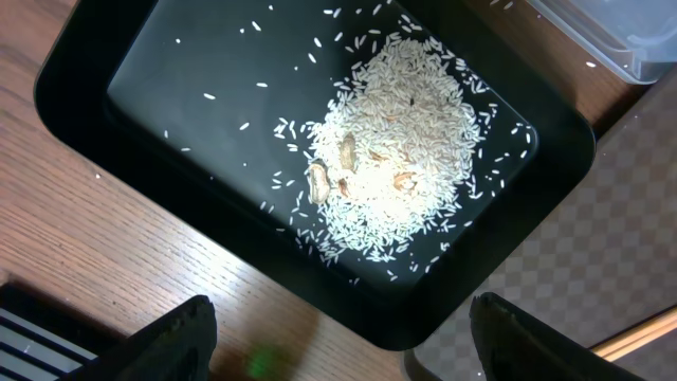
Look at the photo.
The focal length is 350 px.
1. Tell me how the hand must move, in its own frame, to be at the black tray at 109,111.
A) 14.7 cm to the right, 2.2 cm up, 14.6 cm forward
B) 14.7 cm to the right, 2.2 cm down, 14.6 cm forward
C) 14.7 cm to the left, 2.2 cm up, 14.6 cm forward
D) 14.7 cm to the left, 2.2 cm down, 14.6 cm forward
C) 14.7 cm to the left, 2.2 cm up, 14.6 cm forward
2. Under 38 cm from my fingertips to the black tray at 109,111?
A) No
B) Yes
B) Yes
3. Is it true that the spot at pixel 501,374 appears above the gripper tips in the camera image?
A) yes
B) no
B) no
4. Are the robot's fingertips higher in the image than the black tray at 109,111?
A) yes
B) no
B) no
